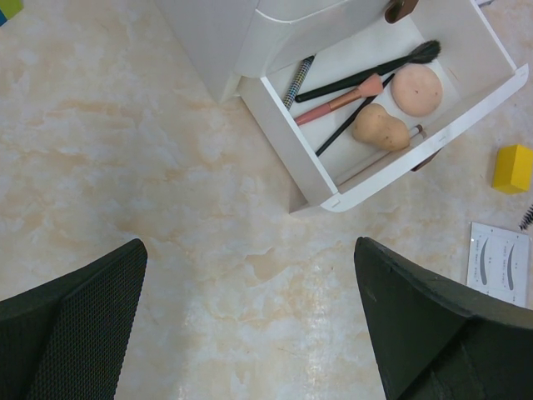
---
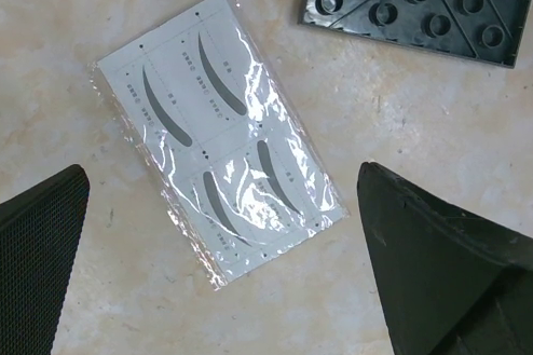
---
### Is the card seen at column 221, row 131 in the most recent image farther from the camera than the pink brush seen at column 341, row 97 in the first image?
Nope

